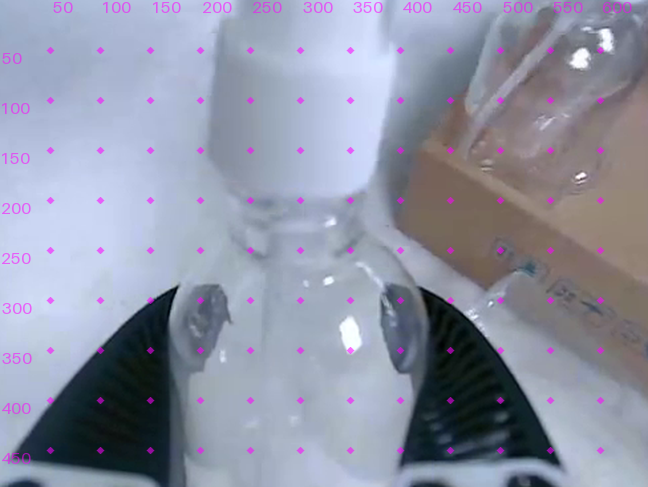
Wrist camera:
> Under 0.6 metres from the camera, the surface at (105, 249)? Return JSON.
{"answer": true}
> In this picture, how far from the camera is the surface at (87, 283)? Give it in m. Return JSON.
{"answer_m": 0.233}
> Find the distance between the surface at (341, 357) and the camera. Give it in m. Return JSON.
{"answer_m": 0.101}
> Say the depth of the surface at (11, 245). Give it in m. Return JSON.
{"answer_m": 0.241}
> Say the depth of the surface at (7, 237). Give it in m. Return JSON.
{"answer_m": 0.242}
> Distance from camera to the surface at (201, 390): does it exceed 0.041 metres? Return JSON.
{"answer": true}
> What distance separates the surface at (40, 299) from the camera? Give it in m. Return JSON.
{"answer_m": 0.228}
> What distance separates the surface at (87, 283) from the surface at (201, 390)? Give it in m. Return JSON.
{"answer_m": 0.149}
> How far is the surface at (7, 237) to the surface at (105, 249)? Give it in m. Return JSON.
{"answer_m": 0.040}
